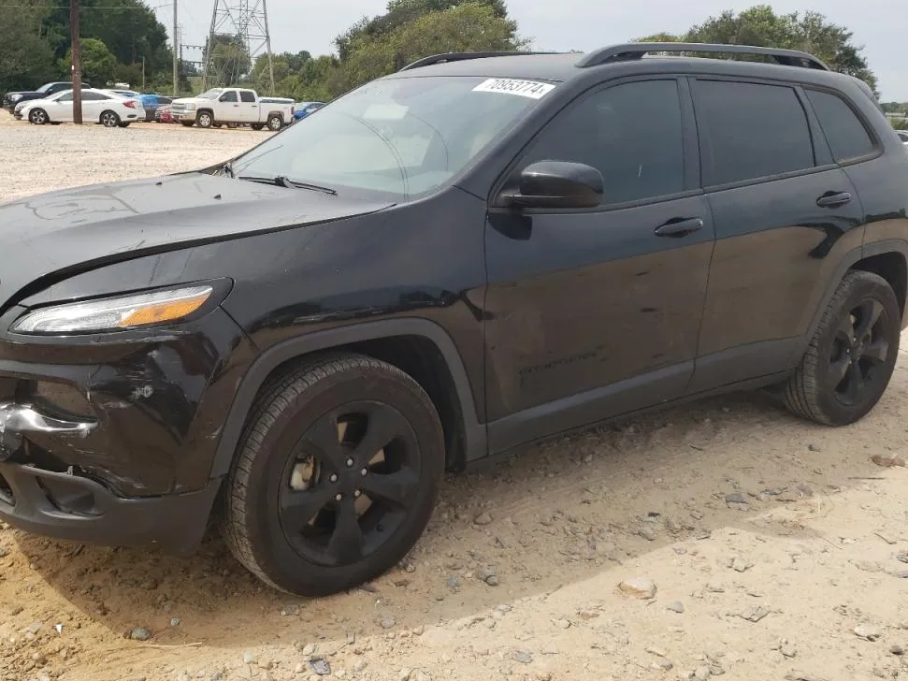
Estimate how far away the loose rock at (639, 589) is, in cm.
310.0
